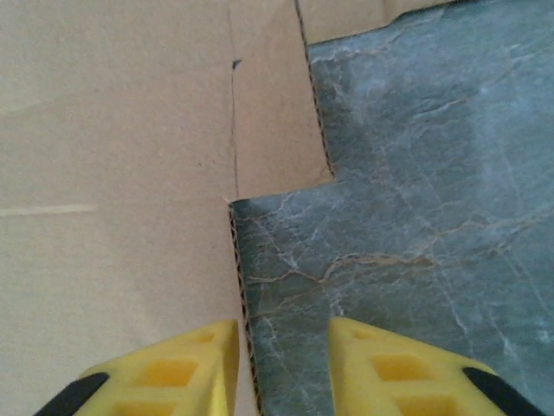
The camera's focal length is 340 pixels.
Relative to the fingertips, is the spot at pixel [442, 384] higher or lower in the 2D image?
lower
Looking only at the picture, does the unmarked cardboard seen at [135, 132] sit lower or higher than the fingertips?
higher
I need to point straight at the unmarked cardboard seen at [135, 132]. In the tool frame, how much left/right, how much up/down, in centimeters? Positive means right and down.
-4.8, -4.5
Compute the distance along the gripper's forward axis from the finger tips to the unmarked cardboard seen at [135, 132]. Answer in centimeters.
4.2
